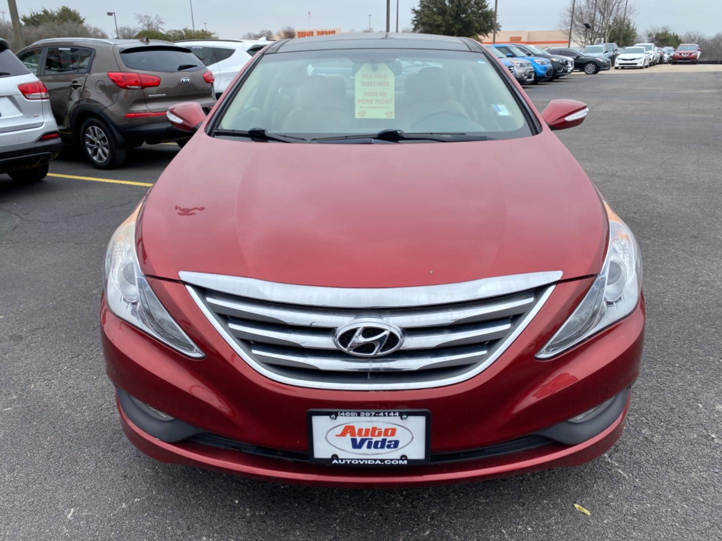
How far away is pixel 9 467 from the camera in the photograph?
219 centimetres

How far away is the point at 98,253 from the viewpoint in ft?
14.3

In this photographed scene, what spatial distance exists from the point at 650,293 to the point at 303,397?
8.99 ft

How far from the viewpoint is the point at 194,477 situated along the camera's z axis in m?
2.13

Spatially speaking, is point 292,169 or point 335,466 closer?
point 335,466

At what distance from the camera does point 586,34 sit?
77.8 metres

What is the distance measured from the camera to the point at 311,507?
1.98m

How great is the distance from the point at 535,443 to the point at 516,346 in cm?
32

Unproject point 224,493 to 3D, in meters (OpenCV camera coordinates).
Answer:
(-0.47, 0.76, 2.05)

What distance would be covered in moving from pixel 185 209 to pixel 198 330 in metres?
0.56

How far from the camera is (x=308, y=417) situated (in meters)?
1.59

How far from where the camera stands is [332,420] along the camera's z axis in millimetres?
1583

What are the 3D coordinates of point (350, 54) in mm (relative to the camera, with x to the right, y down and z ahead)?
(-53, -1126, 3117)

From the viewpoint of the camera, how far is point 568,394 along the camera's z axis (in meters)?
1.65

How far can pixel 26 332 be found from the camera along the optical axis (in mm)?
3227

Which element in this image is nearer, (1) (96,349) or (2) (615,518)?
(2) (615,518)

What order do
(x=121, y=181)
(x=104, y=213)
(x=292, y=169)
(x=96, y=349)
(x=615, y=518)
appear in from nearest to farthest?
(x=615, y=518)
(x=292, y=169)
(x=96, y=349)
(x=104, y=213)
(x=121, y=181)

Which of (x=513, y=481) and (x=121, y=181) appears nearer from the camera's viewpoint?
(x=513, y=481)

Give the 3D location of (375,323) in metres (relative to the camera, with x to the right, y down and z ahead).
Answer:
(0.04, 0.14, 1.56)

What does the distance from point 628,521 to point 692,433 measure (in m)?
0.62

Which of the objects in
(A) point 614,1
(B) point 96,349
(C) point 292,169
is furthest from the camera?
(A) point 614,1

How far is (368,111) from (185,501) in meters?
1.81

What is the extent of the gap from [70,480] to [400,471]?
4.10ft
